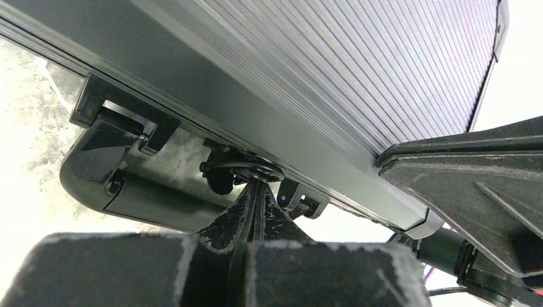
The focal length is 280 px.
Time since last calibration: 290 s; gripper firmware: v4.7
What's nearer the camera in this picture, the spot seen at <358, 77> or the point at <200, 141>?
=> the spot seen at <358, 77>
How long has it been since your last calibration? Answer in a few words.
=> 290 seconds
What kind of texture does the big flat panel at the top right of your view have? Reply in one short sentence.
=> It has a ribbed texture of fine parallel lines.
Not the pixel distance, the real one: how far is the point at <174, 119> from the spot seen at <358, 77>, in mm?
=> 77 mm
For the point at <489, 267> and the point at <96, 149>, which is farther from the camera?
=> the point at <489, 267>
Depth difference? the point at <174, 119> vs. the point at <162, 89>. [mm]
=> 40 mm
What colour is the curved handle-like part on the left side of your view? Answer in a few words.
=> Black
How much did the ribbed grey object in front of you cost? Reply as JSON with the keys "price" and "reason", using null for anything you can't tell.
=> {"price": null, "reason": "The price can't be told from the photo."}
